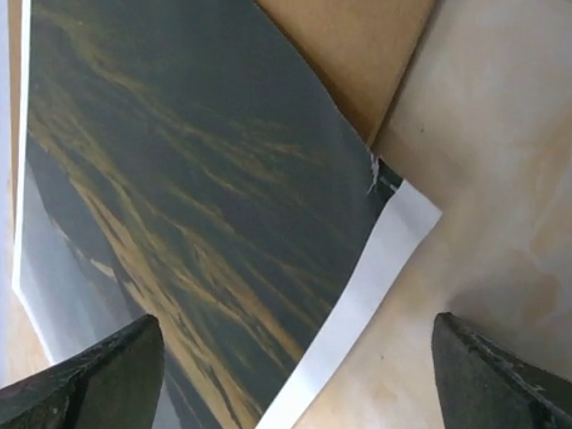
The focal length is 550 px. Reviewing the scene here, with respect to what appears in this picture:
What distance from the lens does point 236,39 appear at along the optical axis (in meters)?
0.192

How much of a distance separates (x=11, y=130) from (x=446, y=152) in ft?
1.327

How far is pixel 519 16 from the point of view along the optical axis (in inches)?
4.68

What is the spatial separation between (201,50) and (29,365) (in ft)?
1.651

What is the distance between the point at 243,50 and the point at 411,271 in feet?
0.311

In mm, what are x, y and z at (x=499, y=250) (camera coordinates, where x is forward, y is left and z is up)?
(132, -53, -9)

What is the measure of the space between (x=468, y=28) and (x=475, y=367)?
0.255 ft

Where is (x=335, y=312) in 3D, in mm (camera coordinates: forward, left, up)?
(181, -17, -33)

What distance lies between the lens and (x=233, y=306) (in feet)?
0.747

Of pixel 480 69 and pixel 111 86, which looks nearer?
pixel 480 69

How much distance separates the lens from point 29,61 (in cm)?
37.0

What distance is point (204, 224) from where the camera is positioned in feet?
0.765

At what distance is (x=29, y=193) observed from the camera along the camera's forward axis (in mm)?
430

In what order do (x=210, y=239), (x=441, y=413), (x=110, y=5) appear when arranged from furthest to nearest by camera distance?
(x=110, y=5)
(x=210, y=239)
(x=441, y=413)

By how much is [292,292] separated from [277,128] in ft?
0.189

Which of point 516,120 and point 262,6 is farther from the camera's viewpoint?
point 262,6

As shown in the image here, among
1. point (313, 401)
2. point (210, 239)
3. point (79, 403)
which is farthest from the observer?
point (210, 239)

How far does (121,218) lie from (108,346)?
0.638 feet

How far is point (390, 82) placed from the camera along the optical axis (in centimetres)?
14.4

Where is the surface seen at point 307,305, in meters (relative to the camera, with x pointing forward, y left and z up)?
(0.190, -0.008, -0.032)

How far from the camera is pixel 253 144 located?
0.642 ft

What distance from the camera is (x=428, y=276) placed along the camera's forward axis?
0.492ft

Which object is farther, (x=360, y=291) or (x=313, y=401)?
(x=313, y=401)
